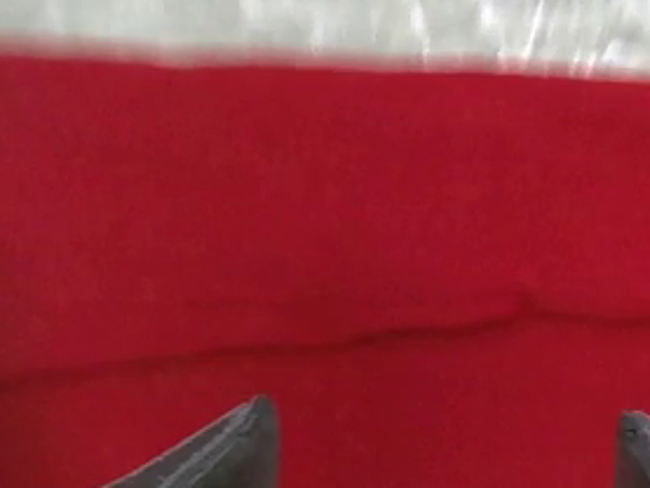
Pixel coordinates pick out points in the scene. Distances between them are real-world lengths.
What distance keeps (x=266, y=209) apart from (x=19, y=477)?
4.81 inches

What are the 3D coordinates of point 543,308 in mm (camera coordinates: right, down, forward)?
(86, 25, 356)

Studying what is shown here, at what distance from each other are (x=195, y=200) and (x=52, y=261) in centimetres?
5.2

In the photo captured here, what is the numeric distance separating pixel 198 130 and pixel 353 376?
0.11m

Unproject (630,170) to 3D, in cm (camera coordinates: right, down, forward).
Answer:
(12.9, -3.2, 38.0)

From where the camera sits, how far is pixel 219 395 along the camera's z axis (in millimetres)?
325

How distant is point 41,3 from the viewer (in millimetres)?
357

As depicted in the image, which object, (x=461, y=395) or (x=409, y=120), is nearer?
(x=461, y=395)

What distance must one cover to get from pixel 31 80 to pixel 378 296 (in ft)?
0.47

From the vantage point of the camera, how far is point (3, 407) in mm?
310

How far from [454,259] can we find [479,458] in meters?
0.08

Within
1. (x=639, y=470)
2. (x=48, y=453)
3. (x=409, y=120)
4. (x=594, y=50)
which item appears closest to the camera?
(x=639, y=470)

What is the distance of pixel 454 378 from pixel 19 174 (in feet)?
0.55

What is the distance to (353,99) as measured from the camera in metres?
0.37

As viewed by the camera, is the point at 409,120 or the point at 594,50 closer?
the point at 409,120

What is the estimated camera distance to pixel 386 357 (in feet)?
1.11

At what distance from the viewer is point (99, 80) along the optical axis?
34.9cm

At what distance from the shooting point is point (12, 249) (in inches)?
12.81

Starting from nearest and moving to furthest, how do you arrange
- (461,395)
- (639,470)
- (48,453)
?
(639,470) → (48,453) → (461,395)

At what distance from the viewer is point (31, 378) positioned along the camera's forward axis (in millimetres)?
315

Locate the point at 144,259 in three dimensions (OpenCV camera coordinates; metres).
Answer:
(-0.061, 0.006, 0.333)

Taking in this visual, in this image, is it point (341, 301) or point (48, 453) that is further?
point (341, 301)

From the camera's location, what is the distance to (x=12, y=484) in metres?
0.30
